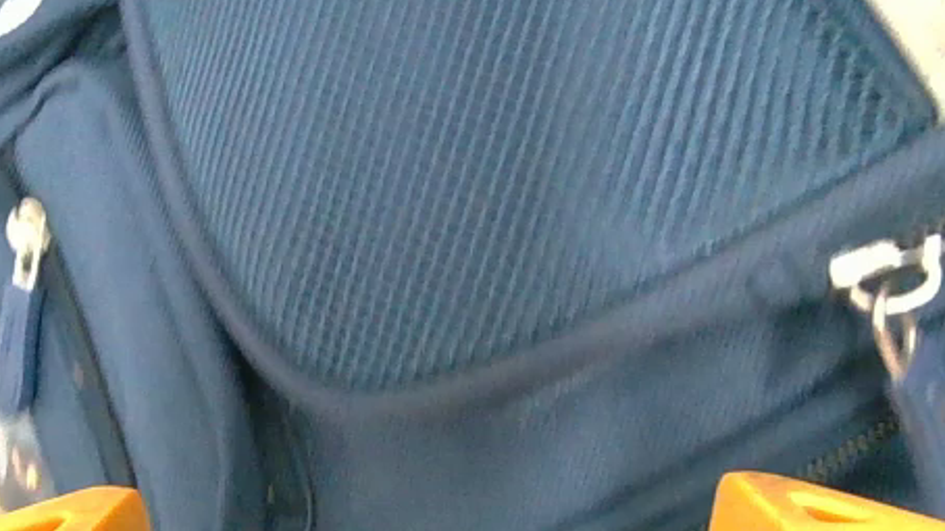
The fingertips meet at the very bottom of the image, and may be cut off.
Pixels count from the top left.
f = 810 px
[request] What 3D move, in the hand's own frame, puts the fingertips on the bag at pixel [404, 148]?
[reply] Left: 0.1 in; up: 1.1 in; forward: 1.7 in.
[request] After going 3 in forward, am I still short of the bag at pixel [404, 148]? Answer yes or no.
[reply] No.
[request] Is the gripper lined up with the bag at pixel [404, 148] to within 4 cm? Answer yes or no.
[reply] Yes.
